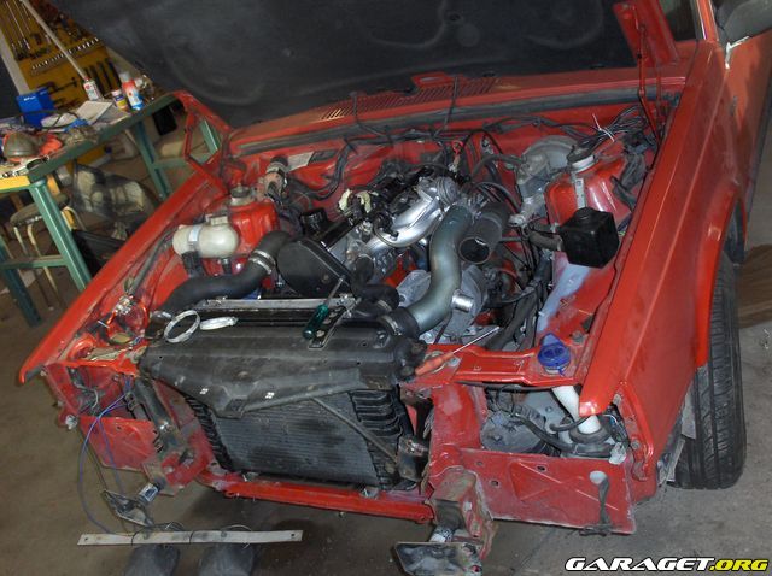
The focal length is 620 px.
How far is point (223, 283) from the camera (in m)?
1.738
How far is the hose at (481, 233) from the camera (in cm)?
156.5
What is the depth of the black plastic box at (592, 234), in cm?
140.0
